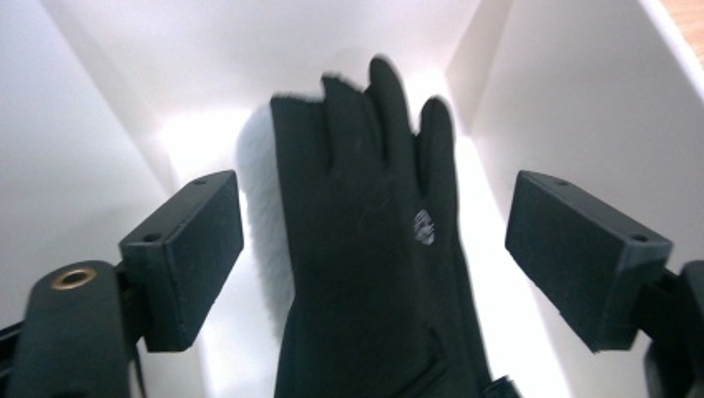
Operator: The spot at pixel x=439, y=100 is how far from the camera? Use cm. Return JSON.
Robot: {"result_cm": 26.2}
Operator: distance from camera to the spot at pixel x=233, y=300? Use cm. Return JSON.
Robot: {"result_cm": 21.5}
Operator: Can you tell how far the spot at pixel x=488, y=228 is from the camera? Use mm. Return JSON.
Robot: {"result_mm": 242}
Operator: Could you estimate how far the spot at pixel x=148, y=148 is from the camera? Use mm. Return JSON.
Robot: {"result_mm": 220}
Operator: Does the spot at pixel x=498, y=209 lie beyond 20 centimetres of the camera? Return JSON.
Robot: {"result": true}
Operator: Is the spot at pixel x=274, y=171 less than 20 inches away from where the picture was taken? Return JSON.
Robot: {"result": true}
